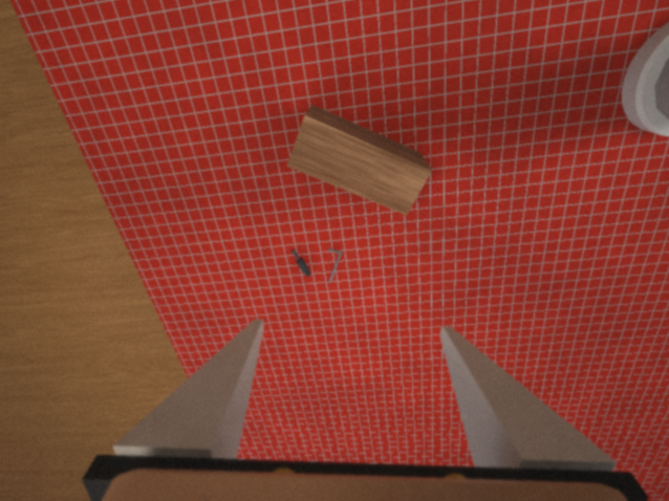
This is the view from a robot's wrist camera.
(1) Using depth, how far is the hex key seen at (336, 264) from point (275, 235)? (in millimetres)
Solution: 72 millimetres
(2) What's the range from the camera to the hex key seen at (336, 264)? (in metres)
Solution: 0.395 metres
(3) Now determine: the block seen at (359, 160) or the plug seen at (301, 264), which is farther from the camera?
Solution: the plug
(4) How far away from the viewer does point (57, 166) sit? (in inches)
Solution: 52.2 inches
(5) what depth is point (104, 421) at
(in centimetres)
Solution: 205.7 centimetres
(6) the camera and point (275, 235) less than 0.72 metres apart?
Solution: yep
